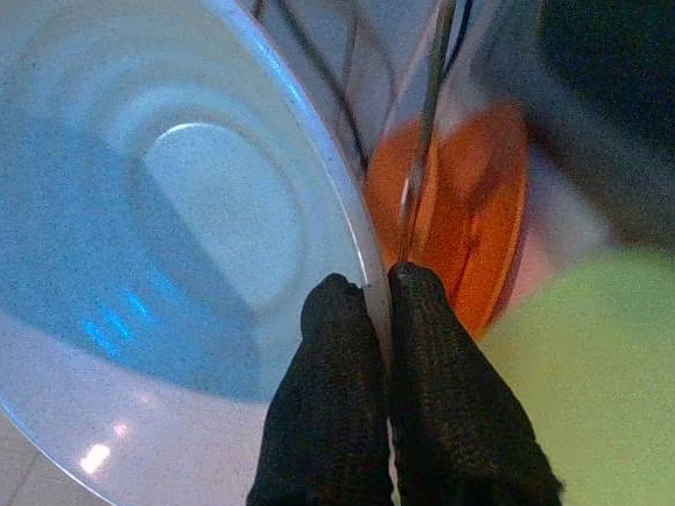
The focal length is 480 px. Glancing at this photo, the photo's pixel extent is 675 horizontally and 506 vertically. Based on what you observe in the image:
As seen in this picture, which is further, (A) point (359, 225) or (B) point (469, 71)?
(B) point (469, 71)

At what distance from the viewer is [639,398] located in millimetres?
168

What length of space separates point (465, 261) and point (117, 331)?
223 millimetres

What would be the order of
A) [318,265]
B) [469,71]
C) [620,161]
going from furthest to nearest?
[469,71]
[620,161]
[318,265]

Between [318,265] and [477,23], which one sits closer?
[318,265]

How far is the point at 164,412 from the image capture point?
167 millimetres

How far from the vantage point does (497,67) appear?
375mm

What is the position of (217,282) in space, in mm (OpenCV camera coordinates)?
(-40, 10, 157)

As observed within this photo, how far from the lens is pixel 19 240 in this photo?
160mm

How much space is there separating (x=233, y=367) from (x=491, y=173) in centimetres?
23.1

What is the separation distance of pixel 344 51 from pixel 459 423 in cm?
46.3

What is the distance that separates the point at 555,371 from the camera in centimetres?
20.5

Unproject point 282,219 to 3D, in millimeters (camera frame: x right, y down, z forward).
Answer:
(-15, -9, 130)

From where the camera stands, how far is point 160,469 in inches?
6.27

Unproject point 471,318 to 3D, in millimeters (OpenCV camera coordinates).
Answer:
(82, 41, 287)

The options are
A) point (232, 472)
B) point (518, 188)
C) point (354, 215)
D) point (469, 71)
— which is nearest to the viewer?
point (354, 215)

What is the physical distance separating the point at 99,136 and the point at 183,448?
4.19 inches

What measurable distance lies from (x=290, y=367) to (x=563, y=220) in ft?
0.70

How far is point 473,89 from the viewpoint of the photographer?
40.3 cm

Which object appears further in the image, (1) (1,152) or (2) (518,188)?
(2) (518,188)

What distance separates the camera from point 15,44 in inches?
4.70

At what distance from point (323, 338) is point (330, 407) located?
0.01 metres

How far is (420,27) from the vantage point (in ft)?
1.52
